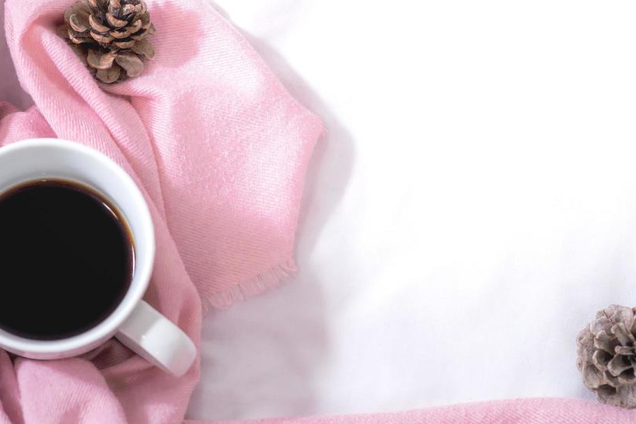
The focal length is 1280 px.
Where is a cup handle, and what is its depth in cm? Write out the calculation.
Pixel: (156, 340)
Edge pixels: (127, 317), (190, 366)
Apparent span = sqrt((190 - 127)^2 + (366 - 317)^2) = 80 px
True span ≈ 3.1 cm
Distance from the camera = focal length * true span / apparent span = 1280 * 3.1 / 80 = 49.6 cm
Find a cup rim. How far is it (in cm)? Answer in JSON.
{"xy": [131, 219], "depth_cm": 52.0}
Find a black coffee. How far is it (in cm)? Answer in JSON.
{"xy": [49, 260], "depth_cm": 52.1}
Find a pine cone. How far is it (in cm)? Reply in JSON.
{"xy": [627, 355], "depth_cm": 55.8}
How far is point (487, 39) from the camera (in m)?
0.597
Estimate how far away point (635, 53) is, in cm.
59.7
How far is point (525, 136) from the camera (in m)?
0.591
